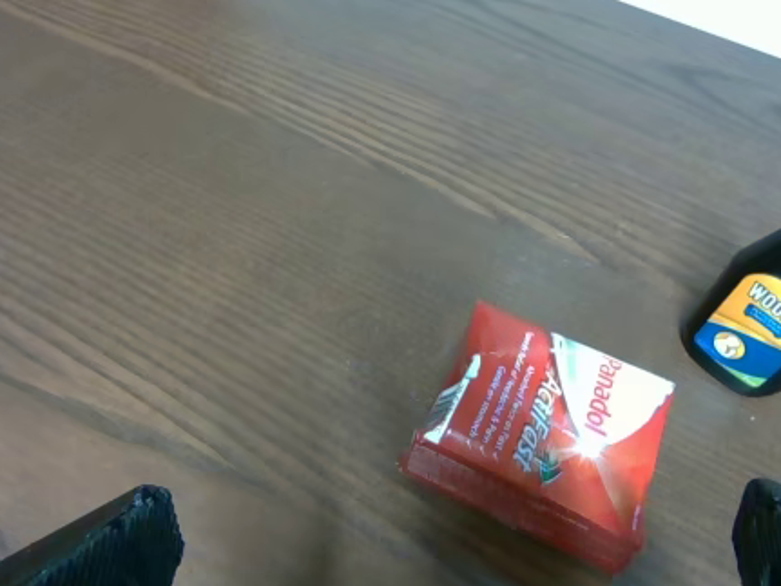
Compared with the dark bottle, the red box @ 537,439 sits to the left in the photo.
Vertical direction in the photo, the red box @ 537,439 to the dark bottle: up.
